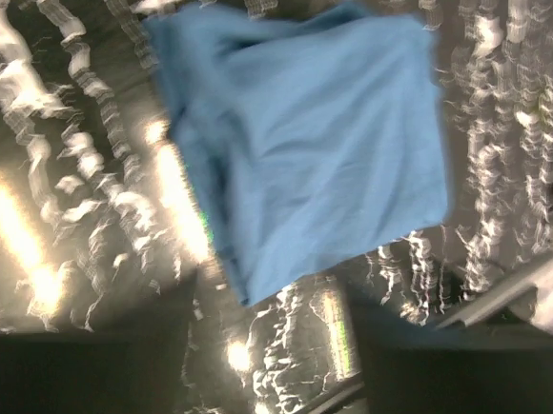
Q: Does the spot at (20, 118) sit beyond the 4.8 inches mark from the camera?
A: yes
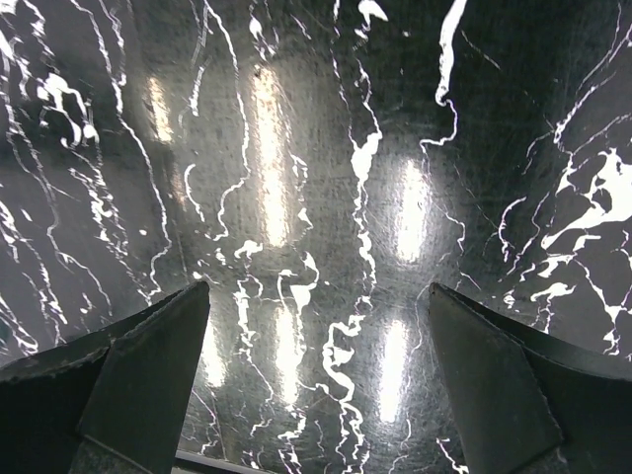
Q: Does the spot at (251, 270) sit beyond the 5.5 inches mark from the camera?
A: yes
